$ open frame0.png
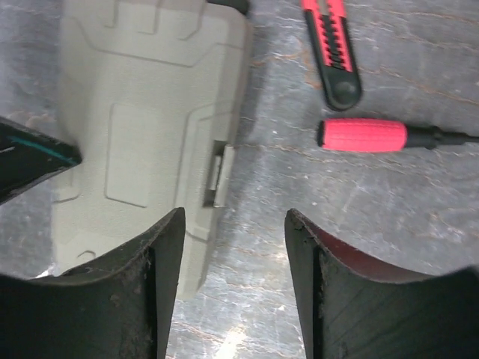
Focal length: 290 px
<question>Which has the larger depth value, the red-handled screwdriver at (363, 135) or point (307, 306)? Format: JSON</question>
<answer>{"result": "red-handled screwdriver at (363, 135)"}</answer>
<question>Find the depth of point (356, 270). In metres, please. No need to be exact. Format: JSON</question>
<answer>{"result_m": 0.07}</answer>
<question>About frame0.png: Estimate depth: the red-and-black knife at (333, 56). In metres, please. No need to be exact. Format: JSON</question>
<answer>{"result_m": 0.19}</answer>
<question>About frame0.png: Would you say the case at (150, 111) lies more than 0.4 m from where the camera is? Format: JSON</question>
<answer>{"result": false}</answer>
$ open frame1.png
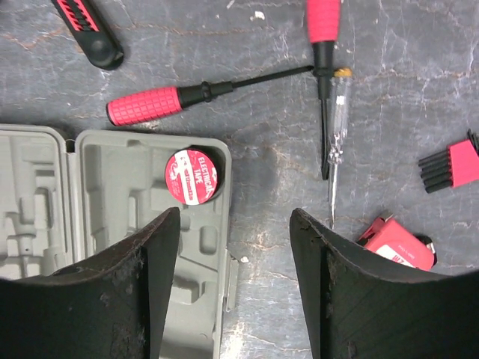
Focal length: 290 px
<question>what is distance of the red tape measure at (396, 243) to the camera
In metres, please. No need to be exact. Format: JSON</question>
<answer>{"result_m": 0.24}</answer>
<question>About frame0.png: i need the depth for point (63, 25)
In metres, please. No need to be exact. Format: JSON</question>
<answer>{"result_m": 0.18}</answer>
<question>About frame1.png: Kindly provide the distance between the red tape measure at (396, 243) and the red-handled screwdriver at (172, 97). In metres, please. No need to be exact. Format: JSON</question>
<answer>{"result_m": 0.21}</answer>
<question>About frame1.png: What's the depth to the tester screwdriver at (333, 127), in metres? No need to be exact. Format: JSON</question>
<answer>{"result_m": 0.24}</answer>
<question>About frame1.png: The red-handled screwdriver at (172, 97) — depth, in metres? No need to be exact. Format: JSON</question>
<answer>{"result_m": 0.22}</answer>
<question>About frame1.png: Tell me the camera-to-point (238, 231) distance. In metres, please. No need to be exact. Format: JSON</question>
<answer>{"result_m": 0.26}</answer>
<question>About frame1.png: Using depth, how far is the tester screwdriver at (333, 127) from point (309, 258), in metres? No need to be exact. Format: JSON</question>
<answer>{"result_m": 0.16}</answer>
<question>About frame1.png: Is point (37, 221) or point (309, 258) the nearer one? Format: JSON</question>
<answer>{"result": "point (309, 258)"}</answer>
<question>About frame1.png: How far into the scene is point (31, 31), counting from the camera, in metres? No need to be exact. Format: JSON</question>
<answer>{"result_m": 0.23}</answer>
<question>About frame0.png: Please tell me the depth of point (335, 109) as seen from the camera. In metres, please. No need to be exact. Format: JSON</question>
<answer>{"result_m": 0.20}</answer>
